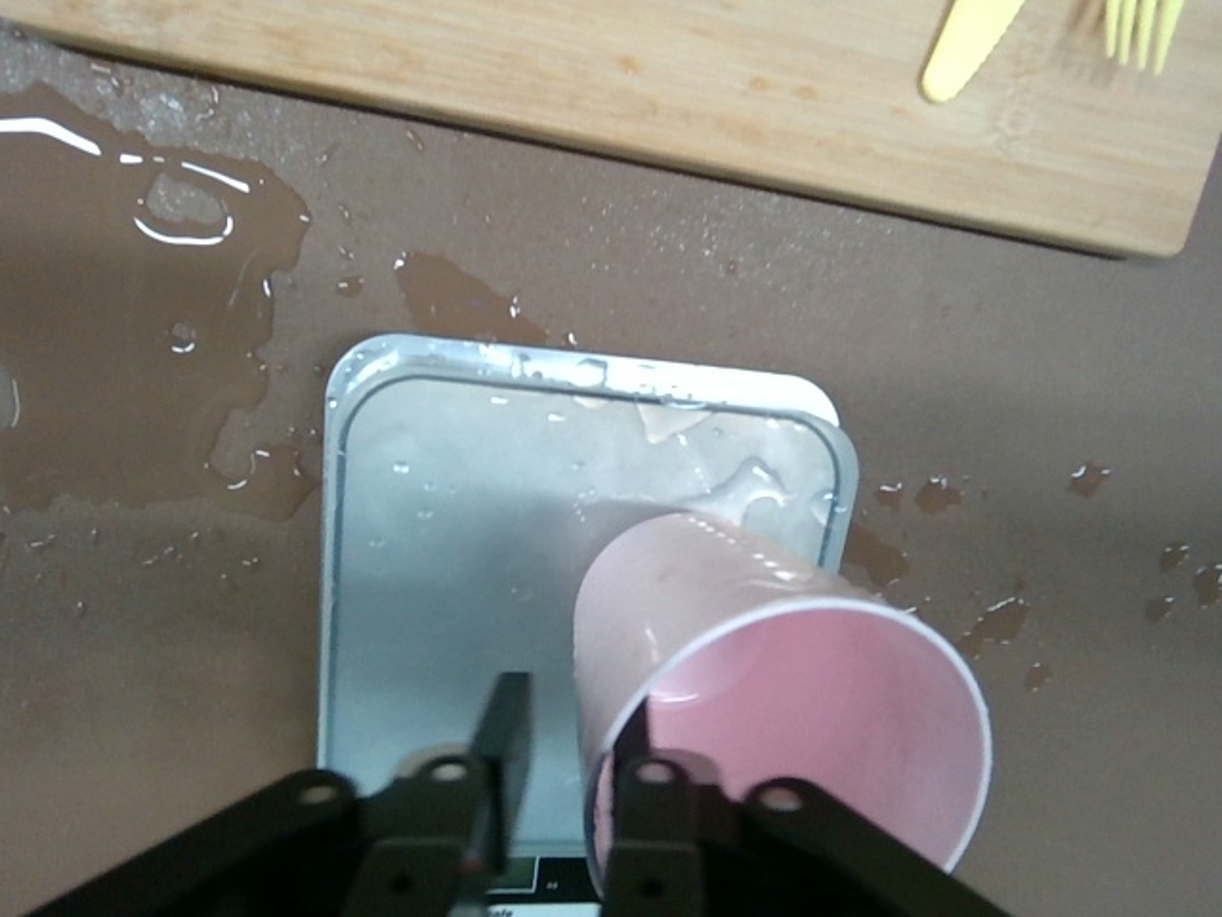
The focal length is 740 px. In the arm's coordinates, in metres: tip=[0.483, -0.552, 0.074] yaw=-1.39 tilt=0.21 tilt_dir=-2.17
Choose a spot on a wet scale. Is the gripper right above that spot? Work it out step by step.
Wet scale: at (461, 554)
Going straight down, the gripper lands at: (556, 653)
Error right in the picture ~ -0.024 m
Error up in the picture ~ 0.032 m
Picture right, in the arm's axes = (cos(yaw), sin(yaw)) = (cos(-1.39), sin(-1.39)) = (0.180, -0.984)
Picture up, in the arm's axes = (-sin(yaw), cos(yaw)) = (0.984, 0.180)
Move = error right * picture right + error up * picture up = -0.024 * (0.180, -0.984) + 0.032 * (0.984, 0.180) = (0.027, 0.029) m
Target = tip + move = (0.483, -0.552) + (0.027, 0.029) = (0.510, -0.523) m
Length of the move = sqrt(0.027**2 + 0.029**2) = 0.040 m
Lined up (within 0.02 m)? 0.040 >= 0.02, so no
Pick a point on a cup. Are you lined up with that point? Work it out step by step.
Cup: at (802, 709)
Going straight down, the gripper lands at: (556, 653)
Error right in the picture ~ 0.063 m
Error up in the picture ~ -0.010 m
Picture right, in the arm's axes = (cos(yaw), sin(yaw)) = (cos(-1.39), sin(-1.39)) = (0.180, -0.984)
Picture up, in the arm's axes = (-sin(yaw), cos(yaw)) = (0.984, 0.180)
Move = error right * picture right + error up * picture up = 0.063 * (0.180, -0.984) + (-0.010) * (0.984, 0.180) = (0.001, -0.064) m
Target = tip + move = (0.483, -0.552) + (0.001, -0.064) = (0.484, -0.616) m
Length of the move = sqrt(0.001**2 + (-0.064)**2) = 0.064 m
Lined up (within 0.02 m)? 0.064 >= 0.02, so no
